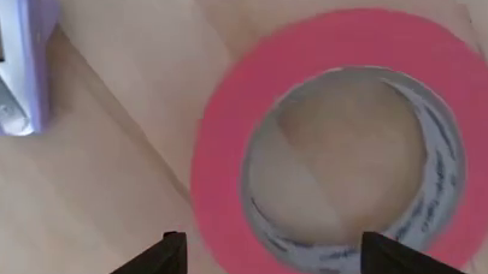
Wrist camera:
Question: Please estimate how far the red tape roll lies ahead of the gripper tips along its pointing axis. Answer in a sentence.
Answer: The red tape roll is 3.9 cm ahead.

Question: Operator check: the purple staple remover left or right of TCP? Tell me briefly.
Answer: Left, that's it.

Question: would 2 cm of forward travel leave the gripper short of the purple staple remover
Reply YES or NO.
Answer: YES

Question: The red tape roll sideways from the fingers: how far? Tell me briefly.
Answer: Probably 3.3 cm right.

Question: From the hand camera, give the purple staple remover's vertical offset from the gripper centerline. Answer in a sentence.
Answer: That's 4.2 cm up, gripper frame.

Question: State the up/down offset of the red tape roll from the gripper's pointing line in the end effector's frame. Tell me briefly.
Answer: 5.7 cm up relative to the gripper axis.

